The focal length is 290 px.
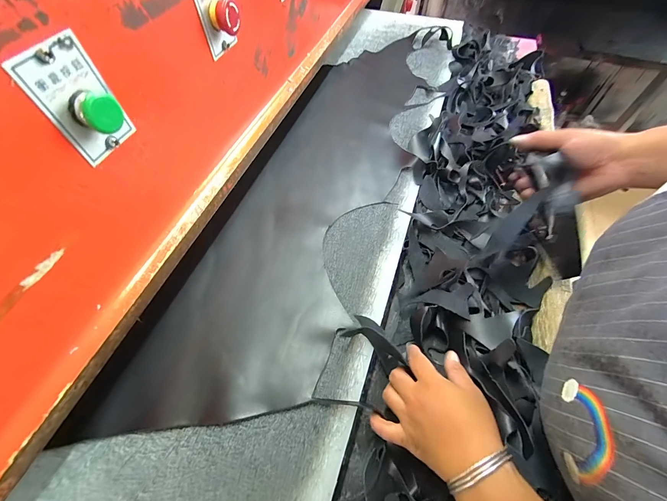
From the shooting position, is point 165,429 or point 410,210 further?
point 410,210

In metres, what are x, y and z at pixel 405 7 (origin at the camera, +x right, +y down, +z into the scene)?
(0.299, -1.005, 1.203)

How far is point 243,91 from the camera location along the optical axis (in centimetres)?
46.5

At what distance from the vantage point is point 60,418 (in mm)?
284

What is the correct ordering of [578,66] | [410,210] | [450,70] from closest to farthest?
[410,210] < [450,70] < [578,66]

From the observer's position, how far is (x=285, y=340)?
38.2 centimetres

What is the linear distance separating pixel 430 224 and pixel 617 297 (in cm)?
27.4

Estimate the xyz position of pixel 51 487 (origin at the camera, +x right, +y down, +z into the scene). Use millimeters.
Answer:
(-289, 242, 296)

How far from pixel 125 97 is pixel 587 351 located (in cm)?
45.7

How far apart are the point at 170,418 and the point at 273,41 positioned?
0.573m

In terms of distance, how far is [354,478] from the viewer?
1.072 ft

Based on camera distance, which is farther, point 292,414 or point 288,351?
point 288,351

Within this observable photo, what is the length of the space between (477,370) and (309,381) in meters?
0.203

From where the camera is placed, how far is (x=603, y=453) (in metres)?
0.179

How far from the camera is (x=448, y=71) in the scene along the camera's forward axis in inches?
29.01

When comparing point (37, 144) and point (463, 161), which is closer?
point (37, 144)

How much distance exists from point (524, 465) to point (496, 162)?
469mm

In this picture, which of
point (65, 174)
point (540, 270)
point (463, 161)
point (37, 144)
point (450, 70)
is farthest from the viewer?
point (450, 70)

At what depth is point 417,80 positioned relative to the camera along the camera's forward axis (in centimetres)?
71.5

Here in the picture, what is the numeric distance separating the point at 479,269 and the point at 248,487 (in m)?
0.399

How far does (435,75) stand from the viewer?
2.389 feet

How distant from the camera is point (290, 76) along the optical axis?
581mm

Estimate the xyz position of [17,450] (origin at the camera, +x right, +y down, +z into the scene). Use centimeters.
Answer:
(-28.2, 17.8, 25.8)
